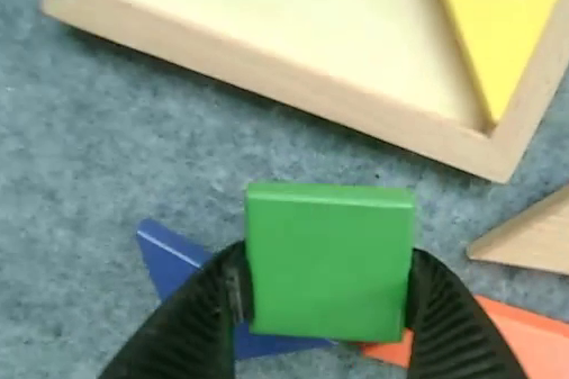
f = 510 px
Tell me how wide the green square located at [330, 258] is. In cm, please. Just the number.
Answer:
3.8
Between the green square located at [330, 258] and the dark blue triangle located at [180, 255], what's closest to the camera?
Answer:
green square
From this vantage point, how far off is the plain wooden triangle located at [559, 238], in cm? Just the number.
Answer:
13.2
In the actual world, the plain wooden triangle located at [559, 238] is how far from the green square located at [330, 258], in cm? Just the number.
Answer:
6.2
